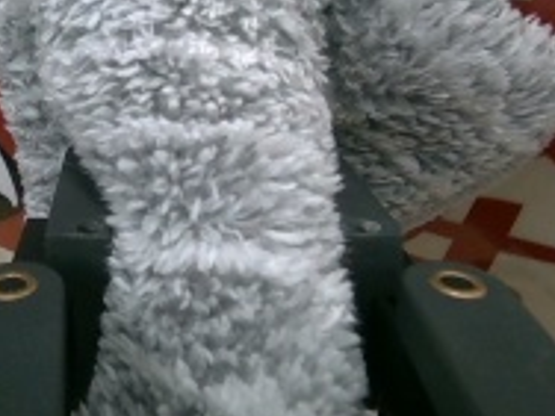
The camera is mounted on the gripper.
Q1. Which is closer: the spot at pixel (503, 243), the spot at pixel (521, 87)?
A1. It looks like the spot at pixel (521, 87) is nearer.

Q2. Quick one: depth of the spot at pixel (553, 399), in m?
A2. It's about 0.062 m away.

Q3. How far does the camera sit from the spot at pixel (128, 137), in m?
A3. The spot at pixel (128, 137) sits about 0.075 m away.

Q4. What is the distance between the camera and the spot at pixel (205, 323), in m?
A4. Roughly 0.072 m.

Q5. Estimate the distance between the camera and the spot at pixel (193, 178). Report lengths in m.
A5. Roughly 0.075 m.

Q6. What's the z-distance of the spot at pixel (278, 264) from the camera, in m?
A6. 0.075 m, roughly.

